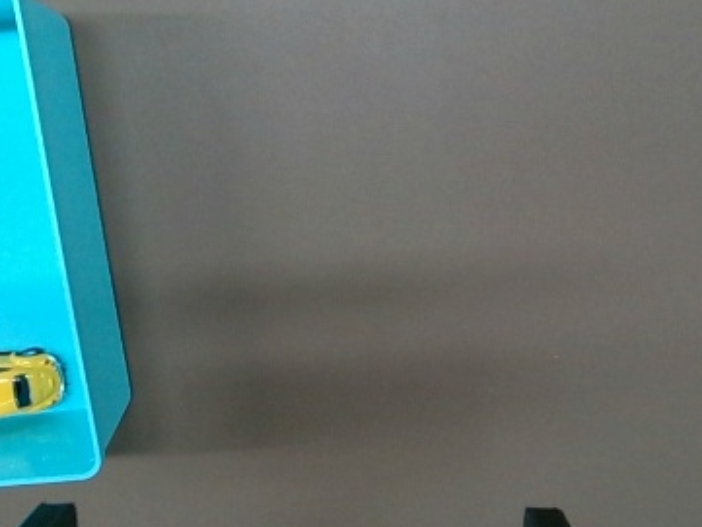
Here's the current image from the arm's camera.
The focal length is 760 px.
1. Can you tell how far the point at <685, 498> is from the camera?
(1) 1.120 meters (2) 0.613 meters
(2)
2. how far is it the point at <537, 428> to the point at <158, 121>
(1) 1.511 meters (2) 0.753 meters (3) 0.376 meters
(3)
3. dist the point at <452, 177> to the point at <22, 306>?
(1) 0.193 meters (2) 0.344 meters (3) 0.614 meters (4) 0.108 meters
(2)
